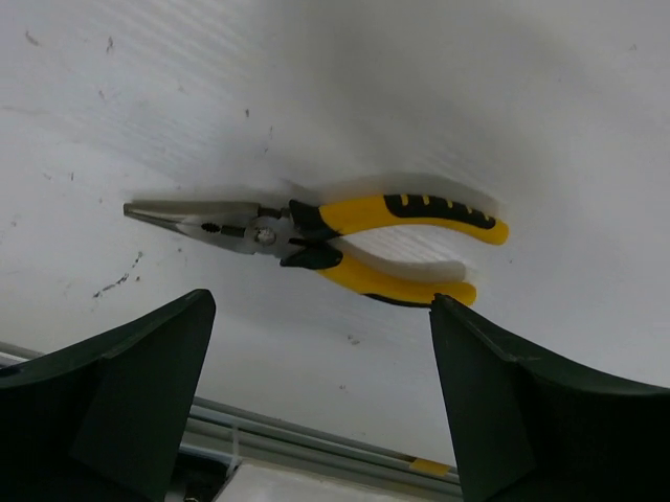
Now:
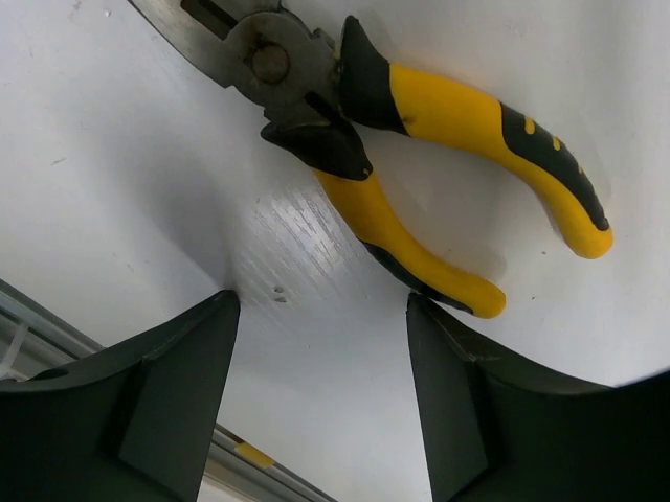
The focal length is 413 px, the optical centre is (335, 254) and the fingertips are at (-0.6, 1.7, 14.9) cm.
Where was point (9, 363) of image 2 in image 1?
[237, 452]
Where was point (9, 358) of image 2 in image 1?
[236, 449]
